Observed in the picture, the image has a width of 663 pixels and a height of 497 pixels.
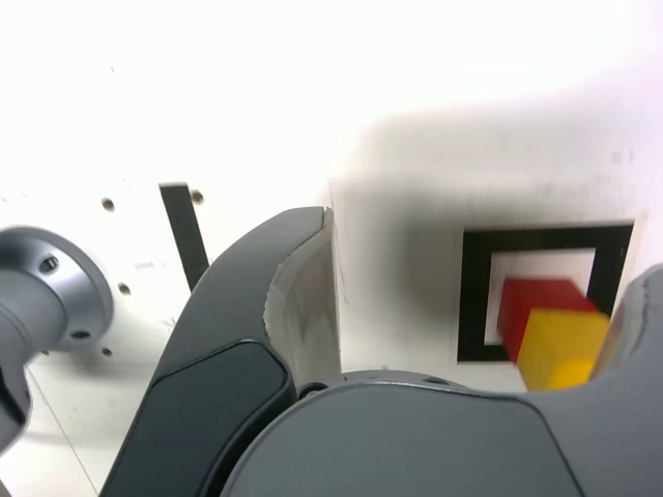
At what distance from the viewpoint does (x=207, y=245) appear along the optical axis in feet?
0.904

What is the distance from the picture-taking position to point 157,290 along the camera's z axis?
0.974ft

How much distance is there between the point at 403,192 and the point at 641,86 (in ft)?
0.430

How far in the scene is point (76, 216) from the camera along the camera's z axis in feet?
0.911

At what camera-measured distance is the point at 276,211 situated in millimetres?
259

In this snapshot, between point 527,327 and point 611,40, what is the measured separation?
0.500ft

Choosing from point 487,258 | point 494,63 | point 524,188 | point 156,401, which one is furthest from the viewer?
point 487,258

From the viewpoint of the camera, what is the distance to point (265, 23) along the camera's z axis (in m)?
0.213

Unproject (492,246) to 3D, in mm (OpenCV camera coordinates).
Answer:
(103, -1, 253)

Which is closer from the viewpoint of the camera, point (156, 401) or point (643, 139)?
point (156, 401)

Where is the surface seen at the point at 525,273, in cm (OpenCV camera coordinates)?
(12.6, 1.6, 25.8)

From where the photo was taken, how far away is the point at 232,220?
0.265 m

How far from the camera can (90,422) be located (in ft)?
1.226

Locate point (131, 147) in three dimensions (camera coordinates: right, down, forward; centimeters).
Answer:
(-12.3, -6.3, 25.1)

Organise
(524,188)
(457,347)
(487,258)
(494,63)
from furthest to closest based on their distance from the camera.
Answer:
(457,347) → (487,258) → (524,188) → (494,63)

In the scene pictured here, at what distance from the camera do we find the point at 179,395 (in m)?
0.067

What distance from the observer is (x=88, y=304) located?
0.961 feet

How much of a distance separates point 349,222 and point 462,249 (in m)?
0.073

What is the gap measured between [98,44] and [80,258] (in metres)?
0.144

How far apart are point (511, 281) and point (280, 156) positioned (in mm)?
165

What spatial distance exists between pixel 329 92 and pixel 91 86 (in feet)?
0.466

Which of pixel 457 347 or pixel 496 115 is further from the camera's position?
pixel 457 347

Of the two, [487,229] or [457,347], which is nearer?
[487,229]
